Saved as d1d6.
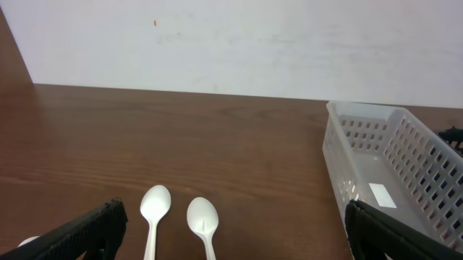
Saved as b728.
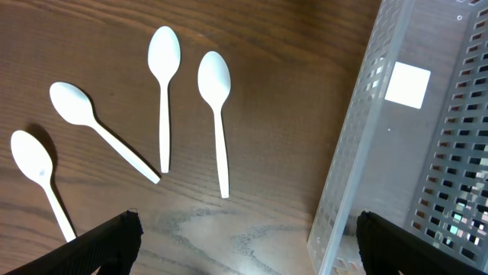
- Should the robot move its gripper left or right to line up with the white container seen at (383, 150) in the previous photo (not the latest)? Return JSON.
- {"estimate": "right"}
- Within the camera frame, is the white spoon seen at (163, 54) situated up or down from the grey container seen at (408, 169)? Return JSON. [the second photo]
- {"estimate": "up"}
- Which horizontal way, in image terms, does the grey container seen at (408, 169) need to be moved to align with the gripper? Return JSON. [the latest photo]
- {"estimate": "left"}
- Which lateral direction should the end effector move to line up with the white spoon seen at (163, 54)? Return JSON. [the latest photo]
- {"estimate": "left"}
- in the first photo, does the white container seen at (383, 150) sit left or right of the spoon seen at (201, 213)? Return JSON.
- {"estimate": "right"}
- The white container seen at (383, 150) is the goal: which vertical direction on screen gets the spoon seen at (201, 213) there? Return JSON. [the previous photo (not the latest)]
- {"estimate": "up"}
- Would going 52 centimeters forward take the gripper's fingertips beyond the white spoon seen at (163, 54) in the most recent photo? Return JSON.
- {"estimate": true}
